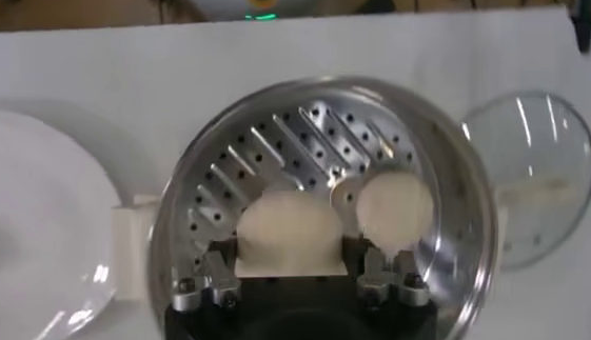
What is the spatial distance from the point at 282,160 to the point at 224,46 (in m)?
0.202

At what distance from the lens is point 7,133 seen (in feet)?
1.302

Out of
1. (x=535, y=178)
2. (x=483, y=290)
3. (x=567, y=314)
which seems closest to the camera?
(x=483, y=290)

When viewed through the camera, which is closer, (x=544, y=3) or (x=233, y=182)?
(x=233, y=182)

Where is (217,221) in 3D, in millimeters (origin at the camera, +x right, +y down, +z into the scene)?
(-77, 51, 339)

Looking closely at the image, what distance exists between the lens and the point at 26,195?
42.3 cm

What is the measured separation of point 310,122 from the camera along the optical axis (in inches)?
13.17

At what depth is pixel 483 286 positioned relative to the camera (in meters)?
0.317

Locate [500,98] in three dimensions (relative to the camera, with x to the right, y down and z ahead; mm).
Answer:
(311, -109, 537)

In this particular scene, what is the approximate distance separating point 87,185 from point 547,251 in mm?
731

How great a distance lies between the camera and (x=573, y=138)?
0.577 metres

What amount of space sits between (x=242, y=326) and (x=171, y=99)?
0.375 meters

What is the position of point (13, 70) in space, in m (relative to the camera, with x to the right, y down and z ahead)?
(-0.342, -0.121, 0.402)

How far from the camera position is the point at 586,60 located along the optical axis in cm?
55.5

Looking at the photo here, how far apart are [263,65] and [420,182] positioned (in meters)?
0.254

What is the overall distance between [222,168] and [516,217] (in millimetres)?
511

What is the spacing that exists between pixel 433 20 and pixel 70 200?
1.797 feet

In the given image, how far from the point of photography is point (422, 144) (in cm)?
34.4

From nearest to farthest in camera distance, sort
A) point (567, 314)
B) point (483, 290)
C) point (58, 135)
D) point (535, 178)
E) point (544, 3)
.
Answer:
point (483, 290)
point (58, 135)
point (535, 178)
point (567, 314)
point (544, 3)

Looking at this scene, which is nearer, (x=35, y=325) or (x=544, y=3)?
(x=35, y=325)

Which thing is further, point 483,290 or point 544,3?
point 544,3

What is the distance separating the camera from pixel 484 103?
53.3cm

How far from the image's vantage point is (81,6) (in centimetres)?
100.6
